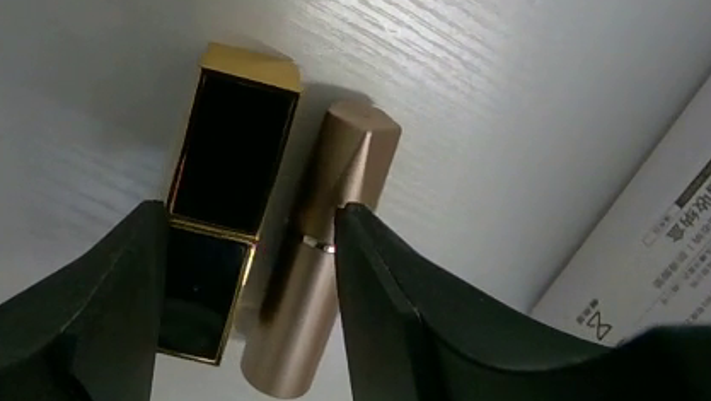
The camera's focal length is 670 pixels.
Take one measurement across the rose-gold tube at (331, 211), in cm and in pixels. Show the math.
Actual size ≈ 8.1 cm
Edges: (266, 393), (370, 106)
Size in the image = √((370 - 266)² + (393 - 106)²) = 305 px
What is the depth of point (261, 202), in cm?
14.7
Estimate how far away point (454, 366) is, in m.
0.061
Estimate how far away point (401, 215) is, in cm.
18.2
